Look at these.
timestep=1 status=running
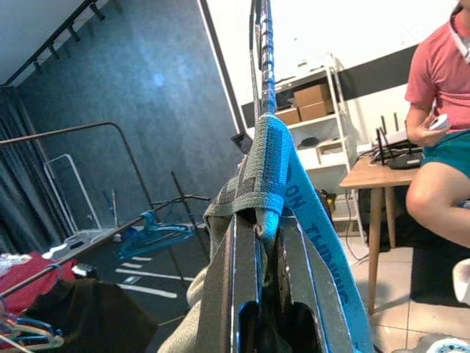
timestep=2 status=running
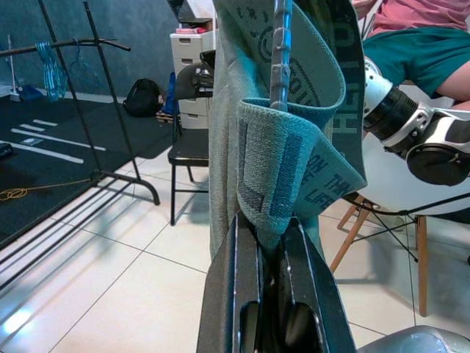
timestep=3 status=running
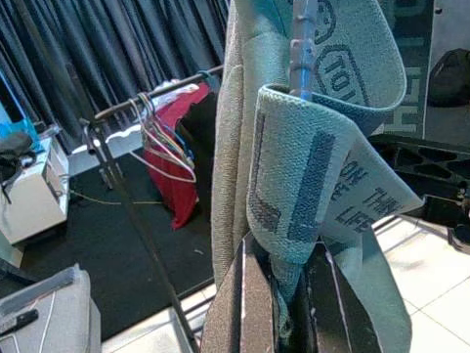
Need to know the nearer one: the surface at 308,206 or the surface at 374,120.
surface at 308,206
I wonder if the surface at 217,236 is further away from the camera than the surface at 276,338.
yes
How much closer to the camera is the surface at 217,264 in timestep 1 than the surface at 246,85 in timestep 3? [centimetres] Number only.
3.2
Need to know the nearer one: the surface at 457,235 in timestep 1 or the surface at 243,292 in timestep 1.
surface at 243,292 in timestep 1
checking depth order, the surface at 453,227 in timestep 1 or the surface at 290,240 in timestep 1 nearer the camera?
surface at 290,240 in timestep 1
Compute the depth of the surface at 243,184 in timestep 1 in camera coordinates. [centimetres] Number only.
9.2
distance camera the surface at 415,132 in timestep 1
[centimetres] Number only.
107.9
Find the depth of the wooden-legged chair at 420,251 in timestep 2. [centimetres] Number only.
91.1
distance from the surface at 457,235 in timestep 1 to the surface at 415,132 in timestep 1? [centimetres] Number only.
37.5
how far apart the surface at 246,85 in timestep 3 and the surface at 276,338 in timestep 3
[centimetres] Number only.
6.7
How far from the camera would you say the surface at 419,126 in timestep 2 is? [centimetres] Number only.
34.9
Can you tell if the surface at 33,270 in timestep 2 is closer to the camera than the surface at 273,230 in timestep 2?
no
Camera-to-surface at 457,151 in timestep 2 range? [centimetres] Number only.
31.6
